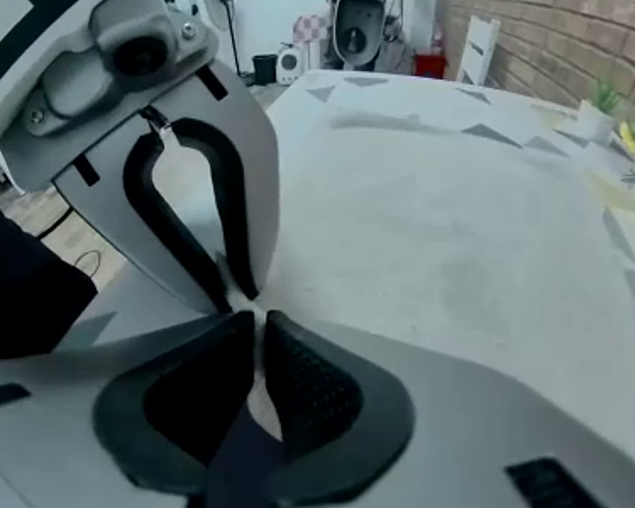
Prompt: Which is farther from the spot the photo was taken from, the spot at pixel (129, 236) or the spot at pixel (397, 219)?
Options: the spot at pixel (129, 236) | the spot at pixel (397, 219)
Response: the spot at pixel (397, 219)

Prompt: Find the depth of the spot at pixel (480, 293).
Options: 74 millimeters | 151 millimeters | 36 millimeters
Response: 151 millimeters

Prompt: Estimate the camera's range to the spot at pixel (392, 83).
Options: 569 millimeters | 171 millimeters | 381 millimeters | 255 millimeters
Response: 381 millimeters

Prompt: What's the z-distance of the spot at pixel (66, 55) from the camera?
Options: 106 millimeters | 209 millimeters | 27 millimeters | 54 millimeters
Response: 54 millimeters

